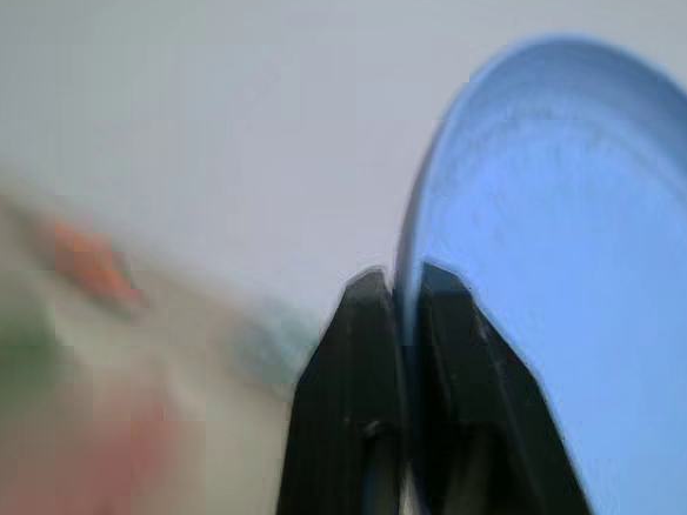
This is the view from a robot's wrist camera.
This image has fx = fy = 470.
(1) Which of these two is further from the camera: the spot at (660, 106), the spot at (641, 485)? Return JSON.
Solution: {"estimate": "spot at (660, 106)"}
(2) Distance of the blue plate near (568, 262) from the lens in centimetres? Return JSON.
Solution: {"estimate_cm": 14.2}
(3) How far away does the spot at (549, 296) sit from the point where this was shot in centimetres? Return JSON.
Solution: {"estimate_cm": 13.5}
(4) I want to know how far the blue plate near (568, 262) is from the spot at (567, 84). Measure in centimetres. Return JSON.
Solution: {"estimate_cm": 6.0}
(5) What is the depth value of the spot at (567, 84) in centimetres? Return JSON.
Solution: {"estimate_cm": 15.1}
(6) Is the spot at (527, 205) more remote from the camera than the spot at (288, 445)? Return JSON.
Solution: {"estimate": true}
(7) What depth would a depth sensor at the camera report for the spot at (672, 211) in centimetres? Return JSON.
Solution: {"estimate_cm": 17.5}
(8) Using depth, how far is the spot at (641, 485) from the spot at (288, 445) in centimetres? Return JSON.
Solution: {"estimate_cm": 11.7}
